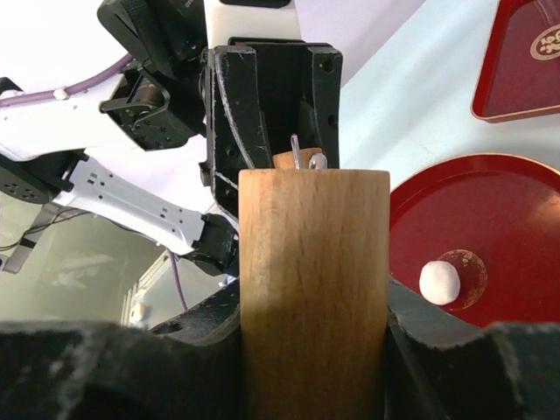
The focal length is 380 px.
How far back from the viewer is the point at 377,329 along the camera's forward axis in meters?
0.084

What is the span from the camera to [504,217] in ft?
1.285

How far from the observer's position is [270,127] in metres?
0.242

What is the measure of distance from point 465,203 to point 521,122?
12.1 cm

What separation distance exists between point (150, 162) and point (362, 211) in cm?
89.0

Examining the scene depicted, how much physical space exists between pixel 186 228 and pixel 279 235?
0.537 m

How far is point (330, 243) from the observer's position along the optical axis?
0.261ft

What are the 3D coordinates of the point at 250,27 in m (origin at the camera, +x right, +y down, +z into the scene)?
(-0.016, -0.104, 0.217)

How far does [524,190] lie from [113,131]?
1.407ft

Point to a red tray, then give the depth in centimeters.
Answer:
(556,60), 42.9 centimeters

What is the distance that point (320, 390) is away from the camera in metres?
0.080

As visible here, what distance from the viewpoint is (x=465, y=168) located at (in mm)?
449

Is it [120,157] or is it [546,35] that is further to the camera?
[120,157]

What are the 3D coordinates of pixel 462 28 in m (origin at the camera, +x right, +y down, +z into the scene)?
(0.299, -0.298, 0.588)

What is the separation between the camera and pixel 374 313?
0.084 meters

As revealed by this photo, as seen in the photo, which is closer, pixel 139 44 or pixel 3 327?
pixel 3 327

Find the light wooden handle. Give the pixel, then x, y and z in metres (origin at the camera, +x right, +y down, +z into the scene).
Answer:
(314,290), at (0.008, 0.017, 0.080)

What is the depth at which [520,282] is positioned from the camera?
35.1cm

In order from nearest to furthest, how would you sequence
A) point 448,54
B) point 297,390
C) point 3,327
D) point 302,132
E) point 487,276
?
point 3,327 → point 297,390 → point 302,132 → point 487,276 → point 448,54
